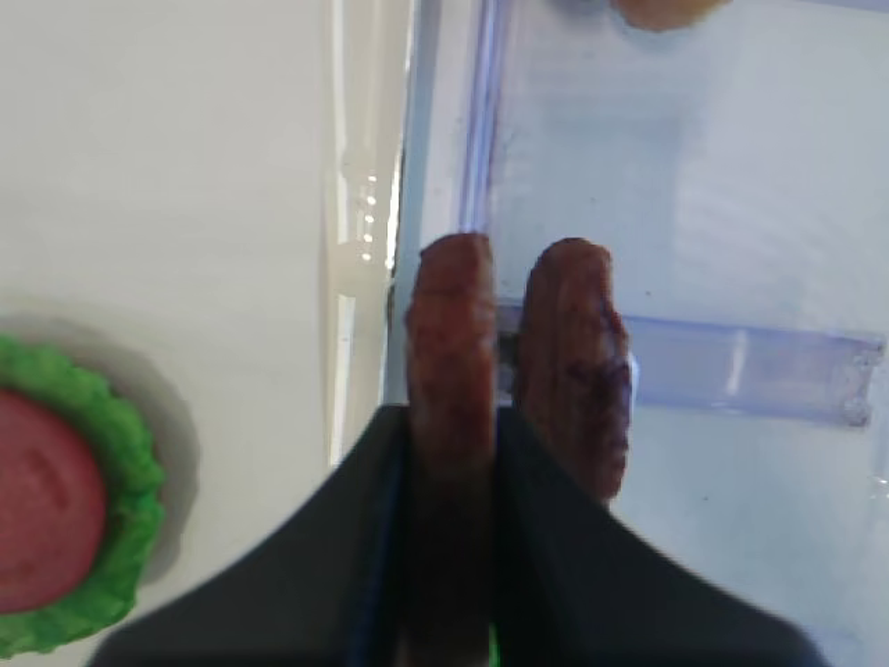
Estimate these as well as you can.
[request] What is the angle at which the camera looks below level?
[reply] Roughly 75 deg.
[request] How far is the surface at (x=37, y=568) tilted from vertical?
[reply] Roughly 86 deg.
